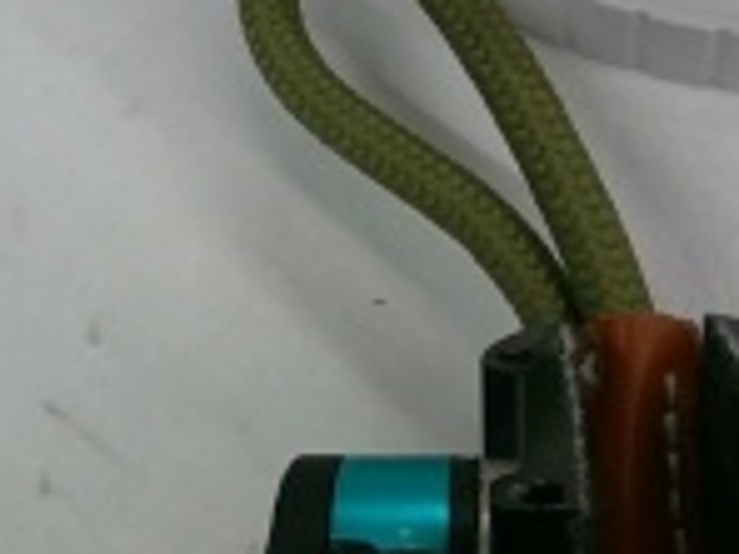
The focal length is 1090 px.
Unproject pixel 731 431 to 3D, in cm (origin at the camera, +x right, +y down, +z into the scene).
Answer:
(3.2, 1.3, 9.1)

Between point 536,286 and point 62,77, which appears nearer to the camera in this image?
point 536,286

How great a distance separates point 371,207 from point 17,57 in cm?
5.7

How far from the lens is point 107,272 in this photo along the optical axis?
0.156 m

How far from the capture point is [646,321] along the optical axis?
109 mm

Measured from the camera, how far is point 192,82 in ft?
0.526

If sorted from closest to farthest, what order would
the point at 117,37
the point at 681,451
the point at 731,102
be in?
the point at 681,451, the point at 731,102, the point at 117,37

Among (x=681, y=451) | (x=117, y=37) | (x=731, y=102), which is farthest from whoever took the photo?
(x=117, y=37)

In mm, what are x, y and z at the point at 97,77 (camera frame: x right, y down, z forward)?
(-38, -28, 164)

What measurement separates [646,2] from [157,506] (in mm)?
91

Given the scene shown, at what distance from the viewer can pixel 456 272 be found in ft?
0.477

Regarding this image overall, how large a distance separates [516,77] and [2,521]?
0.296 ft

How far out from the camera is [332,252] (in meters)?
0.150

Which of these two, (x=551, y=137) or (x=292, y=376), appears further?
(x=292, y=376)

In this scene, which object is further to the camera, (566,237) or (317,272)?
(317,272)

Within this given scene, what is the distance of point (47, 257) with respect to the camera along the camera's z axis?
0.159 meters

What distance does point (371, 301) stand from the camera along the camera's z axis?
0.147 m

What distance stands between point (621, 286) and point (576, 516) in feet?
0.140

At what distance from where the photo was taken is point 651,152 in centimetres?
14.4

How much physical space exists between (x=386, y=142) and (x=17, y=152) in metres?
0.061

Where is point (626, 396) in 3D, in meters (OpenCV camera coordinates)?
(0.026, 0.012, 0.106)

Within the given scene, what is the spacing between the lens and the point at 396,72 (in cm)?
15.4
